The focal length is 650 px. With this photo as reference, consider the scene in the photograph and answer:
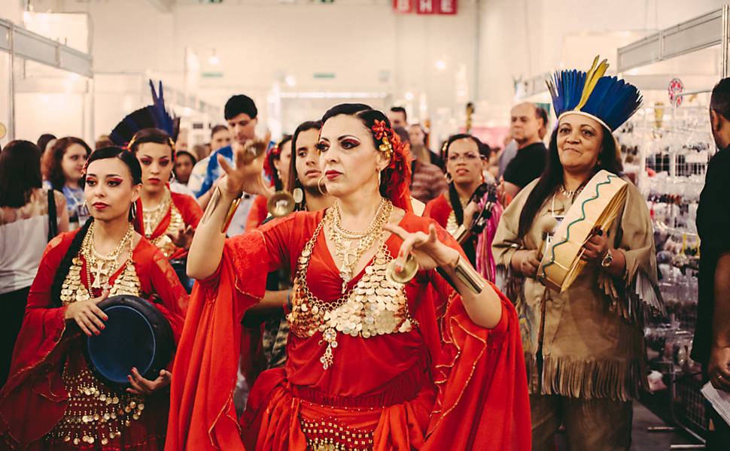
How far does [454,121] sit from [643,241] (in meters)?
9.60

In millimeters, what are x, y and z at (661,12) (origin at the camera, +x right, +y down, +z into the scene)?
(4675, -3368, 10336)

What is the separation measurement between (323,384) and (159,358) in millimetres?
823

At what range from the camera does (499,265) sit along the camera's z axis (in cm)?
293

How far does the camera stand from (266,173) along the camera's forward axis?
3.87 meters

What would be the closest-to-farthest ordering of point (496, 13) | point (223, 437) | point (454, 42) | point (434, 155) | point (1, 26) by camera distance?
point (223, 437)
point (1, 26)
point (434, 155)
point (496, 13)
point (454, 42)

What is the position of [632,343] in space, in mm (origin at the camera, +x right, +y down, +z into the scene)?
(1085, 478, 2656)

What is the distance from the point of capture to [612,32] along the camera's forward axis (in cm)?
704

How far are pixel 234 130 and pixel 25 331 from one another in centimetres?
243

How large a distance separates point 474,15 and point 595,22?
8943mm

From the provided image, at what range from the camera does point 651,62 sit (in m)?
4.24

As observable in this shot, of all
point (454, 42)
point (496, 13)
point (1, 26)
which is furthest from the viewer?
point (454, 42)

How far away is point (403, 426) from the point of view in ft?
6.08

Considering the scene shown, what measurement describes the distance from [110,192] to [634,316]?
215cm

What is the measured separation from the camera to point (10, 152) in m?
3.50

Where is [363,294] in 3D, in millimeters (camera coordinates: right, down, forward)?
(-3, 198, 1882)

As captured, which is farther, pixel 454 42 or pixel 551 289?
pixel 454 42

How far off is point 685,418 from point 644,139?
6.03 feet

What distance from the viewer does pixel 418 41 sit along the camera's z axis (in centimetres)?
1936

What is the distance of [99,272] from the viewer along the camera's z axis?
255 centimetres

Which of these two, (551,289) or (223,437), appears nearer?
(223,437)

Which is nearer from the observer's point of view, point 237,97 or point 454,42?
point 237,97

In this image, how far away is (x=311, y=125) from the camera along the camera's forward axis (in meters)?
2.98
